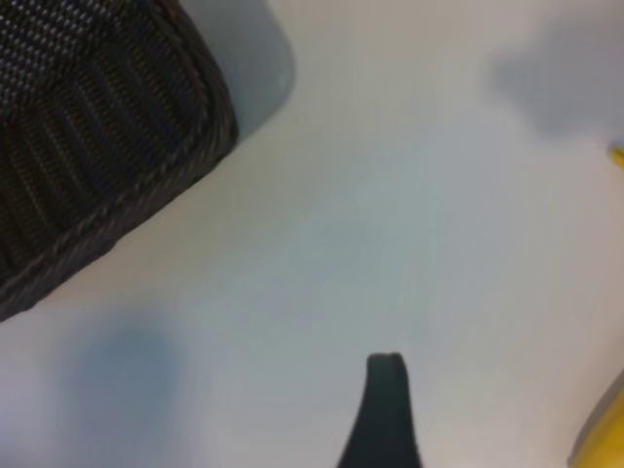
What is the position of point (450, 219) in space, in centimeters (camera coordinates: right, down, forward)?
(9.5, -0.2, 35.2)

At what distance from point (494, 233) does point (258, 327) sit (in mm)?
183

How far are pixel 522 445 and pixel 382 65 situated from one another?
0.913ft

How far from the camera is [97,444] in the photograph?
416mm

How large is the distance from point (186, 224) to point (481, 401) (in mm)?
255

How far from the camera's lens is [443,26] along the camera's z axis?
36.6 cm

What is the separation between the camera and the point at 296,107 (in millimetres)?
391

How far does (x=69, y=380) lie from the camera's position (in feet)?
1.409

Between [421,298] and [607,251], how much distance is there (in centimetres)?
12.1

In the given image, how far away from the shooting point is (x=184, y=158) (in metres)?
0.354

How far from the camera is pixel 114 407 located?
41.2 cm

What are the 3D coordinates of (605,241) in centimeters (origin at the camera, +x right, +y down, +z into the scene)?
(18.7, 1.2, 32.4)

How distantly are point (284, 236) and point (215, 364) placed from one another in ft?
0.368

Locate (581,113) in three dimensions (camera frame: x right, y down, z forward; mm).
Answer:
(177, -72, 335)

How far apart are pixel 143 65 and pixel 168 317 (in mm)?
196

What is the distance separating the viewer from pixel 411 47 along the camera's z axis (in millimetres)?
370

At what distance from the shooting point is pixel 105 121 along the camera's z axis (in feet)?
1.283

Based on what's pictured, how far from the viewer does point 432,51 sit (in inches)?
14.42
